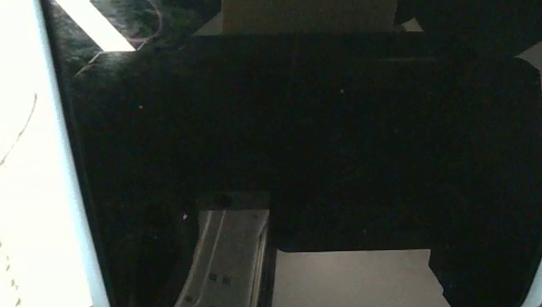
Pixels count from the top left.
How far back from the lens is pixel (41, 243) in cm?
Roughly 9.3 centimetres from the viewpoint.
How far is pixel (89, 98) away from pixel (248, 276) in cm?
approx 3.9 centimetres
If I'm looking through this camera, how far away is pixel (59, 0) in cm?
That's 6.8 centimetres.
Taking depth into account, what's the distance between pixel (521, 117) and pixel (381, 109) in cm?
Looks like 2.2 centimetres.
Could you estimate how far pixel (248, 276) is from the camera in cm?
About 8.4 centimetres.
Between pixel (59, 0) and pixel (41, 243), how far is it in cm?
It's about 4.7 centimetres.
